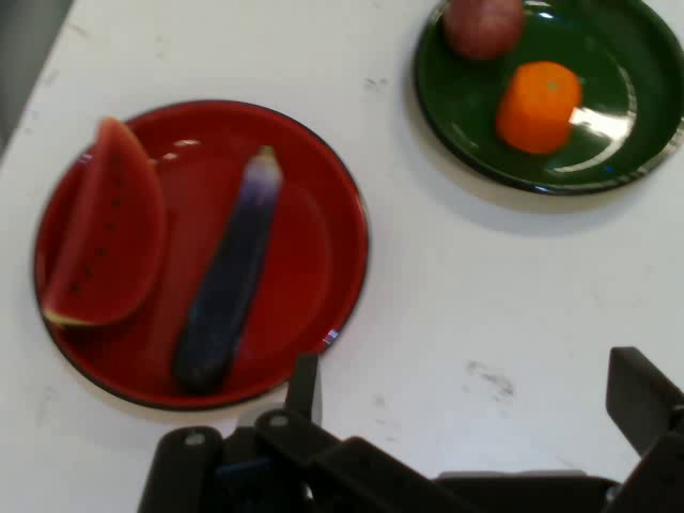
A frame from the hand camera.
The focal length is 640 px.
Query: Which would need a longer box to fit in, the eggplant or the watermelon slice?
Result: the eggplant
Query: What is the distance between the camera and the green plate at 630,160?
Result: 19.9 inches
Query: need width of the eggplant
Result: 1.4 inches
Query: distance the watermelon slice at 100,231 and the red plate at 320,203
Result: 6.4 inches
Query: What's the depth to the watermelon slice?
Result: 17.1 inches
